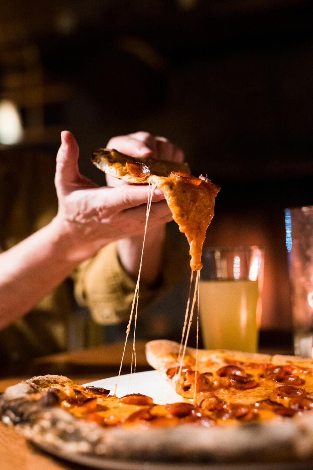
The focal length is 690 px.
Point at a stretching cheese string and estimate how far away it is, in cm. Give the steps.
Pixel: (136, 289)
Endpoints: (115, 392), (153, 184)
Apparent span = sqrt((153 - 115)^2 + (392 - 184)^2) = 211 px
Actual span: about 20.6 cm
Distance from the camera = focal length * actual span / apparent span = 690 * 20.6 / 211 = 67.4 cm
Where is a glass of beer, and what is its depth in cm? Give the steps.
Pixel: (231, 297)
Endpoints: (229, 348), (233, 247)
Apparent span = sqrt((233 - 229)^2 + (348 - 247)^2) = 101 px
Actual span: about 13.3 cm
Distance from the camera = focal length * actual span / apparent span = 690 * 13.3 / 101 = 90.9 cm
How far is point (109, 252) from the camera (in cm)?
109.8
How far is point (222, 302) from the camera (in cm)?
90.5
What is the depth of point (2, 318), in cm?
94.3
